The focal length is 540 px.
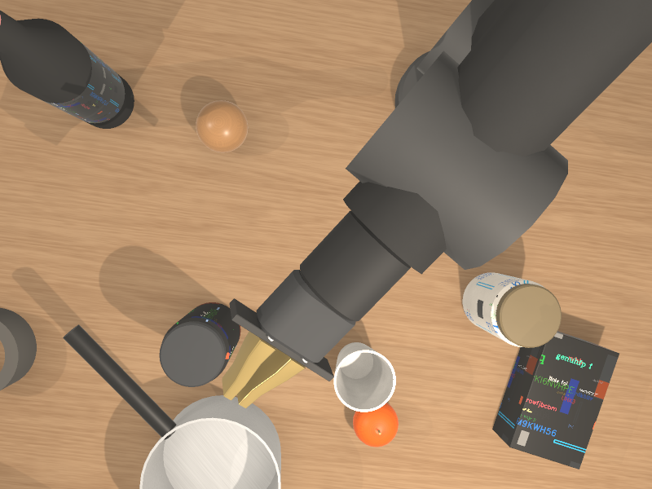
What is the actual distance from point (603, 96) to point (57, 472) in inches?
36.38

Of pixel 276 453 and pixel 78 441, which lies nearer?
pixel 276 453

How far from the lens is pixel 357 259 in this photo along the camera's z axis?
0.36 metres

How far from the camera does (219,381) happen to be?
74.3 cm

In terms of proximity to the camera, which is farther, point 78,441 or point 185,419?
point 78,441

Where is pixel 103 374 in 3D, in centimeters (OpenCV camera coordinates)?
(-25.8, 15.1, 62.2)

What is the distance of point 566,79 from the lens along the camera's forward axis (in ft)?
0.98

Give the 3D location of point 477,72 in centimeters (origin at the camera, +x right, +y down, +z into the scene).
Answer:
(9.1, -10.3, 32.1)

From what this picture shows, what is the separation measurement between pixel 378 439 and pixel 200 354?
27.0cm

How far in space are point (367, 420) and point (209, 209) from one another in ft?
1.16

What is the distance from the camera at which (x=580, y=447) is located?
2.321ft

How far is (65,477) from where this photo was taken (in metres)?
0.74

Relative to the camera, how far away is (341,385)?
0.69 meters

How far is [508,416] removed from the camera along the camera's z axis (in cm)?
73.1

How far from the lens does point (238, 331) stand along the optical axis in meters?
0.71

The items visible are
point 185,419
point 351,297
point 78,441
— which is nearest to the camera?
point 351,297

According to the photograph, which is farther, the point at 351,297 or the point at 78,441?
the point at 78,441

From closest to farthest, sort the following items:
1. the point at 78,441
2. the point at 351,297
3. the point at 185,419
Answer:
the point at 351,297, the point at 185,419, the point at 78,441

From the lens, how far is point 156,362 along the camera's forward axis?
0.74 meters

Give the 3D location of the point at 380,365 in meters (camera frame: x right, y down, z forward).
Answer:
(0.072, 0.161, 0.715)

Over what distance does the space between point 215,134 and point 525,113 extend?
1.455 feet

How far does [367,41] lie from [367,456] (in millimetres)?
580

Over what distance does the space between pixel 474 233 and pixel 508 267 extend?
1.486ft
